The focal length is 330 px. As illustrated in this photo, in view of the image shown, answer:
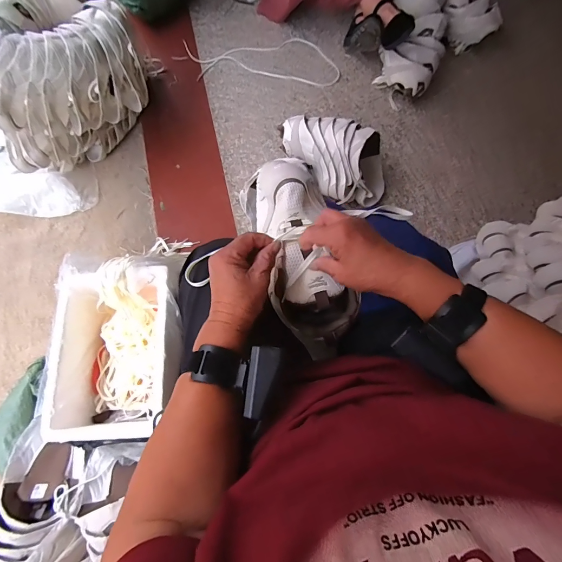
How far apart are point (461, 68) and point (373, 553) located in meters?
1.419

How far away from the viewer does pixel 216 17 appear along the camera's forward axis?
1141 millimetres

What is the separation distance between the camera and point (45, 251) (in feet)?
3.077

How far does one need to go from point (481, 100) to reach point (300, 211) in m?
1.051

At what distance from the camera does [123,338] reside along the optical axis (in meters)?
0.755

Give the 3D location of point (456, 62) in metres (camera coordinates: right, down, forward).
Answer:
(0.605, -0.752, 1.136)

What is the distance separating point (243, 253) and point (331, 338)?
169 mm

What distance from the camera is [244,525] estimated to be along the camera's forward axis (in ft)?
0.708

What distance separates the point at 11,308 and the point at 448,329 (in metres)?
1.064

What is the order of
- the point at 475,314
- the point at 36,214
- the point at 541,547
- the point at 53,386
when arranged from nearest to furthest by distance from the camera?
the point at 541,547
the point at 475,314
the point at 53,386
the point at 36,214

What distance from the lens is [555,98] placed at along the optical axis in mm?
1132

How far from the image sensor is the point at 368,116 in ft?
3.445

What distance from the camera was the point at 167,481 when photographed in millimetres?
262

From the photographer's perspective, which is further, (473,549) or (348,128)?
(348,128)

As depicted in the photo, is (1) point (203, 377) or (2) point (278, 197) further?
(2) point (278, 197)

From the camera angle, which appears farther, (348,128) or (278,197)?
(348,128)

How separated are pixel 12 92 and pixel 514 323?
961 mm

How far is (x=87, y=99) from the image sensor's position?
0.762 m

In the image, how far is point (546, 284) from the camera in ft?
2.213

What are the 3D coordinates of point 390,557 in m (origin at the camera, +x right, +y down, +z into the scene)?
(0.058, 0.147, 0.176)

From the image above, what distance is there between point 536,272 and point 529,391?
530 millimetres

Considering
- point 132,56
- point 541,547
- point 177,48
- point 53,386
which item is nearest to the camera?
point 541,547

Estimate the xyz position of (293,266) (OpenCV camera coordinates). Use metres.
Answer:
(0.017, -0.019, 0.429)
